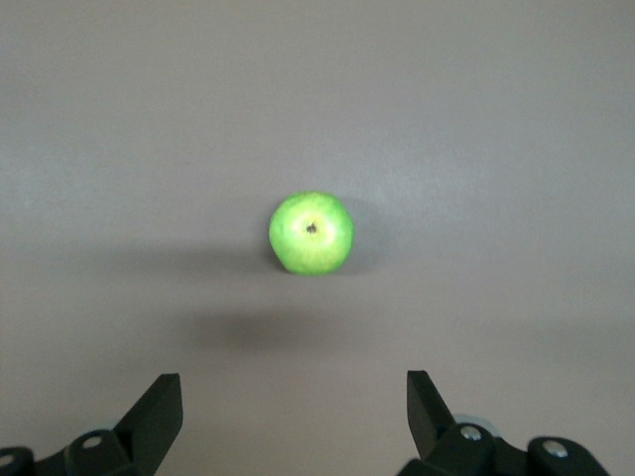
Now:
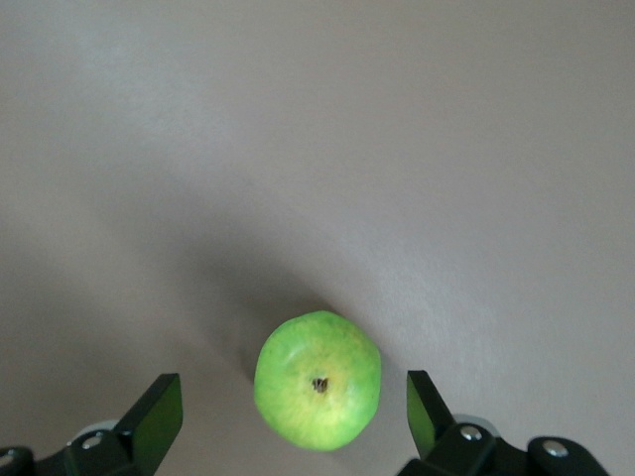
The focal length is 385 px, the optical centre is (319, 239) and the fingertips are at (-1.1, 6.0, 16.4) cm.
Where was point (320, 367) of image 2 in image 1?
[309, 219]
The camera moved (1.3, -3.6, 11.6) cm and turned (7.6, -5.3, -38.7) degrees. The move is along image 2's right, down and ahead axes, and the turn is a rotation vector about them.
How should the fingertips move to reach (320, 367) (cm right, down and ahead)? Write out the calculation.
Match in image 1: (309, 219)
Lens distortion: small
Corrected for the turn = (309, 219) rotated by (-7.6, 5.3, 38.7) degrees = (340, 276)
Parallax in y = 276 - 367 = -91 px
Pixels from centre = 276 - 239 = 37 px
Depth = (focal length * move down - pixels from centre * move ahead) / parallax = (385 * (-3.6) - 37 * 11.6) / (-91) = (-1386 - 429.2) / (-91) = -1815.2 / (-91) = 19.9 cm
Right of the camera = (x - centre x) * depth / focal length = (320 - 319) * 19.9 / 385 = 0.1 cm
Down from the camera = (y - centre y) * depth / focal length = (367 - 239) * 19.9 / 385 = 6.6 cm
From the fingertips = (right, down, depth) - fingertips = (0.1, 6.6, 19.9) - (-1.1, 6.0, 16.4) = (1.2, 0.6, 3.5) cm
Between the fingers? no
